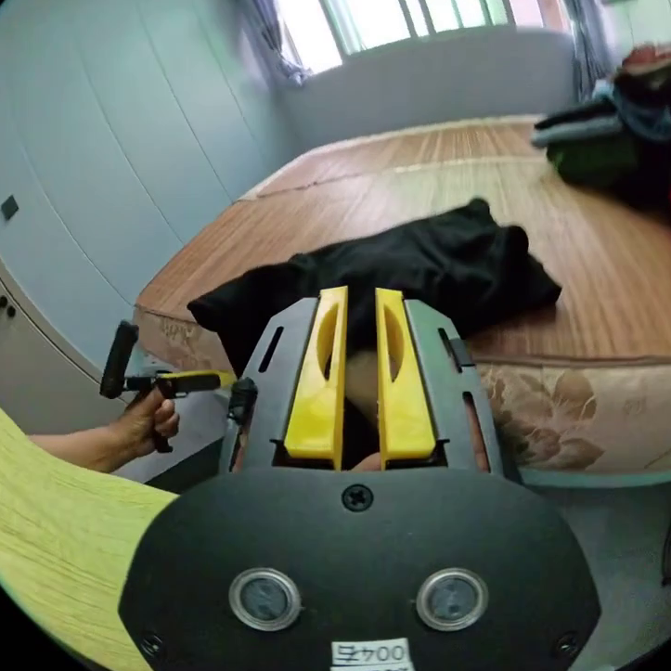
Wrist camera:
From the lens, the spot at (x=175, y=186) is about 1.55 m away.
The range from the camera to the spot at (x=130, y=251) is 1.40 m.
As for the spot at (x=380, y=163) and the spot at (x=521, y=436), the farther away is the spot at (x=380, y=163).
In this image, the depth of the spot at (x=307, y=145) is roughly 2.49 m.
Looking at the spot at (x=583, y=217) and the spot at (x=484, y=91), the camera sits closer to the spot at (x=583, y=217).
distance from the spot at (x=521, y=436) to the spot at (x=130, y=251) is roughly 2.12 m
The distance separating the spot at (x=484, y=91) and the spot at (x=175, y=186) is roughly 2.67 m.
